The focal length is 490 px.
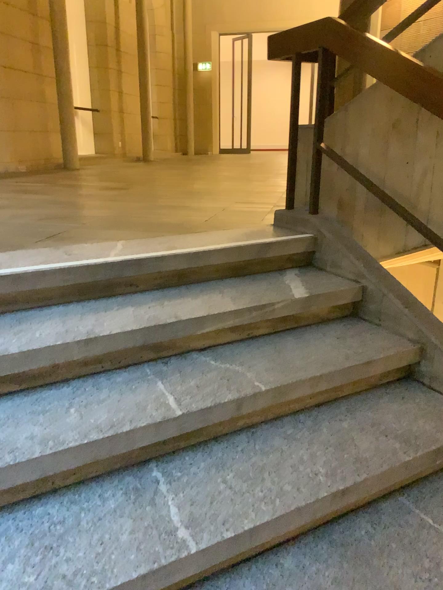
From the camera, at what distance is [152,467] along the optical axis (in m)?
1.39

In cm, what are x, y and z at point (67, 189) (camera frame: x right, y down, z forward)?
(-122, -79, 391)

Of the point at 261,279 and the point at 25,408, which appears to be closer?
the point at 25,408

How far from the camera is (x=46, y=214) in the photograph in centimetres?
285

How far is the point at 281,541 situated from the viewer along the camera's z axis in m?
1.33

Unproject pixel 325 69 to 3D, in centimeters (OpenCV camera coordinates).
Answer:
(49, -103, 230)

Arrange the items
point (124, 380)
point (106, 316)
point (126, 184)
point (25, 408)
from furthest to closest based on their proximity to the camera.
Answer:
point (126, 184) → point (106, 316) → point (124, 380) → point (25, 408)

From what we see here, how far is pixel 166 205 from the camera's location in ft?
10.5

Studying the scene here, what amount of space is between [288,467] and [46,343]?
81cm

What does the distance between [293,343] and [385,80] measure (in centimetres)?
105

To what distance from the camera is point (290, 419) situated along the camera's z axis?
1643mm

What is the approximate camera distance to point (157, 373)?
1.63 meters

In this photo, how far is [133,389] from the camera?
153 cm

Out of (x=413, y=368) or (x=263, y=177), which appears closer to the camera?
(x=413, y=368)

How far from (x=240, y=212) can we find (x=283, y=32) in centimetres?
102

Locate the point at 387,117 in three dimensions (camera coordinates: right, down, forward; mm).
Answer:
(714, -731, 2096)

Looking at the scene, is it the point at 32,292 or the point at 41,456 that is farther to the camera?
the point at 32,292

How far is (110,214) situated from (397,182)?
1595 millimetres

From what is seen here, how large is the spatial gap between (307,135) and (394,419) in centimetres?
156

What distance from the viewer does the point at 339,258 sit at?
7.20 feet

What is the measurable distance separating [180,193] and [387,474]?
269cm

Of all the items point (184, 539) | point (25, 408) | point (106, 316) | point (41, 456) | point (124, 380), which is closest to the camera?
point (184, 539)

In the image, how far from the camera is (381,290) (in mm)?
2043
